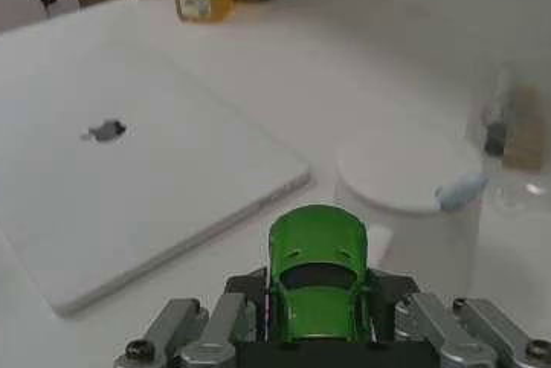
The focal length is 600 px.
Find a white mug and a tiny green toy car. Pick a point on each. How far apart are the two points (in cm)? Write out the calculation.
White mug: pixel (412, 182), depth ≈ 32.7 cm
Tiny green toy car: pixel (318, 243), depth ≈ 20.6 cm
Gap across the image ≈ 6.0 cm
Depth gap = 32.7 - 20.6 = 12.1 cm
Straight-line distance = sqrt(gap across the image^2 + depth gap^2) = sqrt(6.0^2 + 12.1^2) = 13.5 cm
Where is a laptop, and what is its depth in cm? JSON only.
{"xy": [107, 162], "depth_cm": 48.3}
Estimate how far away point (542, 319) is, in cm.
36.9
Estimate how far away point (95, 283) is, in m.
0.385
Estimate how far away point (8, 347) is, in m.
0.361
